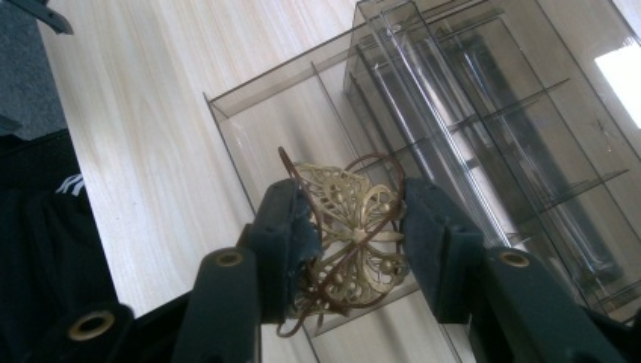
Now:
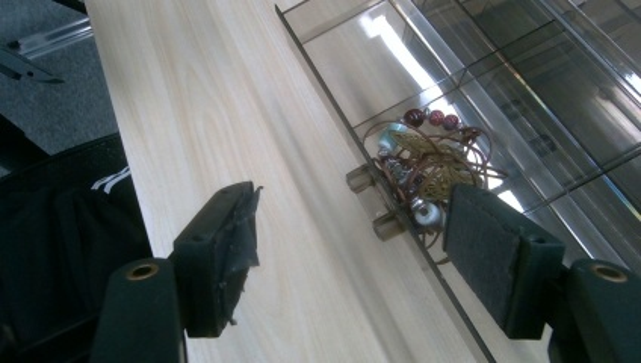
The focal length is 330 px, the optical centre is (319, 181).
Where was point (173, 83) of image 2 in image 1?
[127, 115]
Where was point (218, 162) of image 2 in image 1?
[169, 198]
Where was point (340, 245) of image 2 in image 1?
hidden
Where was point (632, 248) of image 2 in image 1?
hidden
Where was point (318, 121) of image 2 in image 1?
[260, 163]
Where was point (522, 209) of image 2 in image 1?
hidden
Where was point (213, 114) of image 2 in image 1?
[165, 149]
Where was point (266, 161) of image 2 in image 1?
[212, 199]
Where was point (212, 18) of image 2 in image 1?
[165, 46]
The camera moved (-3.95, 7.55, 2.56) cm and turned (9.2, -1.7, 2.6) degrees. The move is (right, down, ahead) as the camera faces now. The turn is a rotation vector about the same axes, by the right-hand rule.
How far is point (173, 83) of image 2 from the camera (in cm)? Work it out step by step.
Same point in image 1: (127, 115)
Lens distortion: small
Corrected for the turn = (127, 115) rotated by (-9.2, 1.7, -2.6) degrees = (141, 178)
Disparity in y = 178 - 83 = 95 px
Pixels from centre = 178 - 181 = -3 px
Depth = (focal length × move down - pixels from centre × move ahead) / disparity = (330 × 7.55 - (-3) × 2.56) / 95 = (2491.5 - (-7.68)) / 95 = 2499.18 / 95 = 26.3 cm
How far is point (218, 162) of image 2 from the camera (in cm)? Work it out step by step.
Same point in image 1: (169, 198)
Lens distortion: small
Corrected for the turn = (169, 198) rotated by (-9.2, 1.7, -2.6) degrees = (180, 258)
Disparity in y = 258 - 162 = 96 px
Pixels from centre = 258 - 181 = 77 px
Depth = (focal length × move down - pixels from centre × move ahead) / disparity = (330 × 7.55 - 77 × 2.56) / 96 = (2491.5 - 197.12) / 96 = 2294.38 / 96 = 23.9 cm
